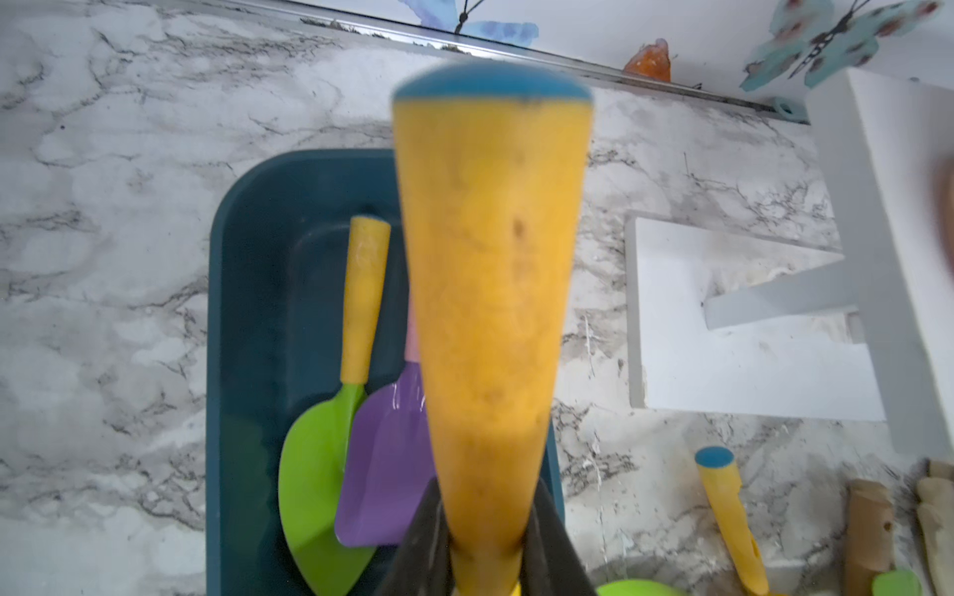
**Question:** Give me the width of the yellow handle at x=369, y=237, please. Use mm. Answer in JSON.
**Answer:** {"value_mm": 22}

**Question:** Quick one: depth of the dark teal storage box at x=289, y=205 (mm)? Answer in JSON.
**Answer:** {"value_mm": 208}

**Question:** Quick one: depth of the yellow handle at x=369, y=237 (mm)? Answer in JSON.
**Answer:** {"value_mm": 209}

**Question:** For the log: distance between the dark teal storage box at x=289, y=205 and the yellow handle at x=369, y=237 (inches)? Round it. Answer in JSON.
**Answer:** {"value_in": 2}

